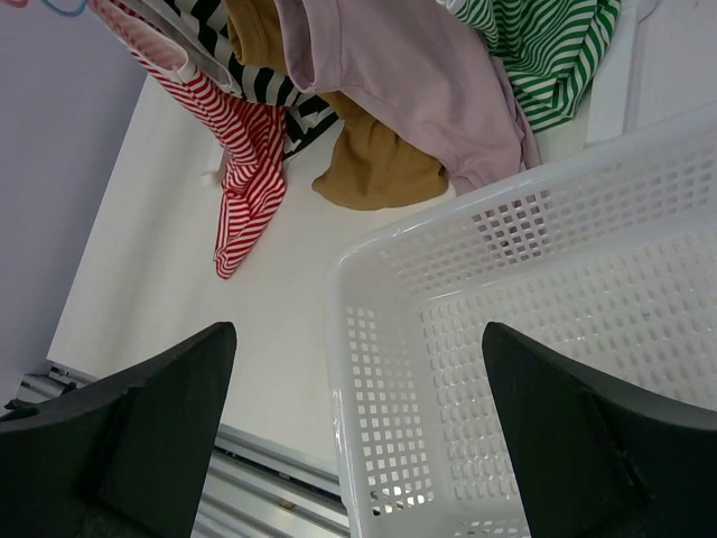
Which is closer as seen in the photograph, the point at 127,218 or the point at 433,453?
the point at 433,453

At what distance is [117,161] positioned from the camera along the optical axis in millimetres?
824

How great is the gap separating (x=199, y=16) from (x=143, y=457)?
1.341 ft

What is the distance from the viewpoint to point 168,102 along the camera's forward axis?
0.790 meters

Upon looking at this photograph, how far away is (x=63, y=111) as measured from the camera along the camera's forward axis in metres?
0.780

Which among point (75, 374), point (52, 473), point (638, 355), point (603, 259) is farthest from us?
point (75, 374)

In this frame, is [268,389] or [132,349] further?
[132,349]

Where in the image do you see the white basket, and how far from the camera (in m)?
(340,371), 0.348 m

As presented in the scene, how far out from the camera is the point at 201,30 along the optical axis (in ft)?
1.288

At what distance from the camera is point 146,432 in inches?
3.47

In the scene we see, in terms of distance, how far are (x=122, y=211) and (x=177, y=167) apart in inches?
5.54

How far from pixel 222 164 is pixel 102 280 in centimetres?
30.5

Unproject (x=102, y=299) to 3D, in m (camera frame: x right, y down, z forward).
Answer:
(-0.431, 0.043, 0.719)

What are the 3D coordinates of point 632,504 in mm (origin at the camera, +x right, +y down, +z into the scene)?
(43, 37, 69)

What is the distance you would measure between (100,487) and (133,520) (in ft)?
0.052

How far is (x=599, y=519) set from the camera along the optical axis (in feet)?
0.256

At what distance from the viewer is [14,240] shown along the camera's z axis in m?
0.735

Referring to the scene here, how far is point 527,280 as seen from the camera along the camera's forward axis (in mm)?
394
